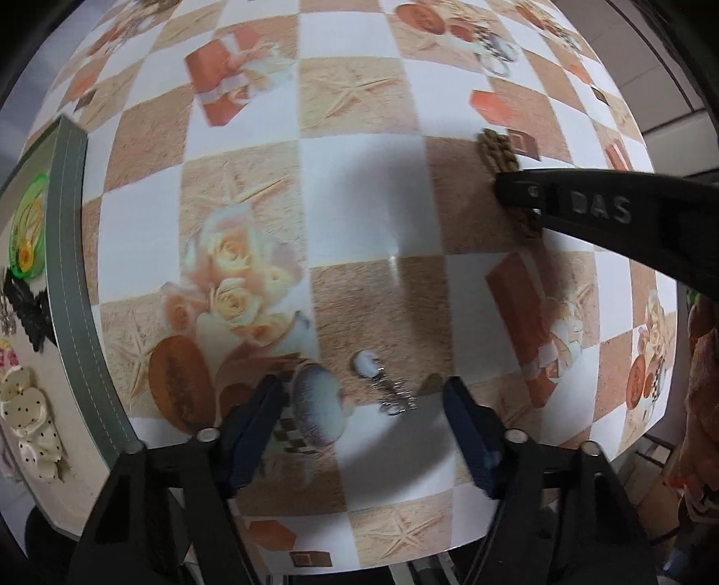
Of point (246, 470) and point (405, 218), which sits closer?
point (246, 470)

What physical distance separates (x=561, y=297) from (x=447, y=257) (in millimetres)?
78

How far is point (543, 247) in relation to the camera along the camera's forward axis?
12.9 centimetres

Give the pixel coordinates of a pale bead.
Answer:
(366, 364)

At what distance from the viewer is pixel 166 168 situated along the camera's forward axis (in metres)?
0.10

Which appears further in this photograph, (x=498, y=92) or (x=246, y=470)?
(x=498, y=92)

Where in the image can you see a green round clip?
[28, 230]

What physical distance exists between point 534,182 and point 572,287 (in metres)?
0.07

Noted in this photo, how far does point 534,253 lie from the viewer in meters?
0.13

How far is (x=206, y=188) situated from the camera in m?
0.11

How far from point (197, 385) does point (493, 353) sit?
14.5 centimetres

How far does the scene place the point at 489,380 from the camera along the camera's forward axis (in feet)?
0.42

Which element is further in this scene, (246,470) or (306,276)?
(306,276)

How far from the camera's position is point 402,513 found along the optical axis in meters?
0.12

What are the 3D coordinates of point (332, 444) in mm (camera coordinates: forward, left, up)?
(118, 14, -64)

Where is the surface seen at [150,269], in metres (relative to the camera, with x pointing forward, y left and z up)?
(0.106, 0.103, 0.018)

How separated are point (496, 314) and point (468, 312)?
17mm

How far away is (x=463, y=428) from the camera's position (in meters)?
0.09

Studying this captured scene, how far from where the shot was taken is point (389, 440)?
122 mm
